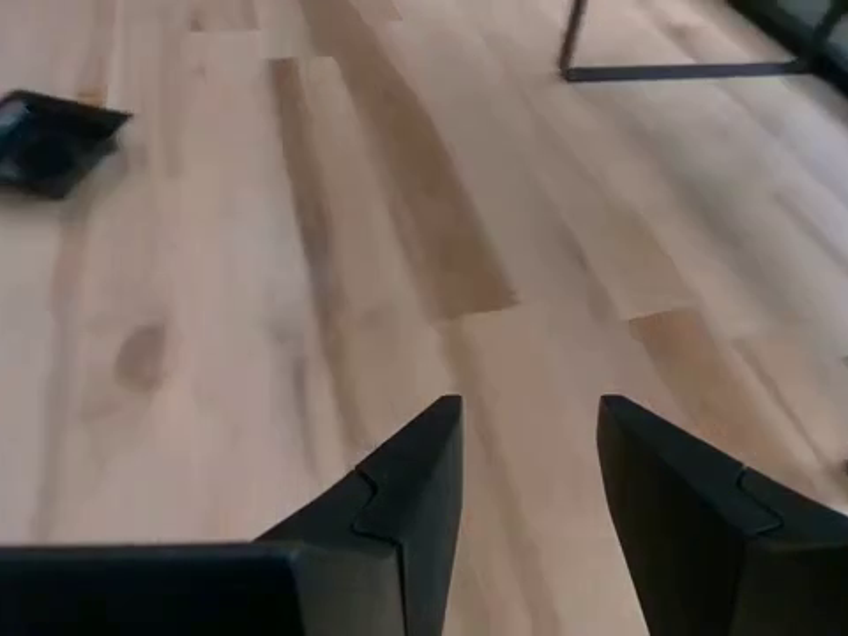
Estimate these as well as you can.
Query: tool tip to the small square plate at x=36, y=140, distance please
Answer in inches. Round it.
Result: About 12in
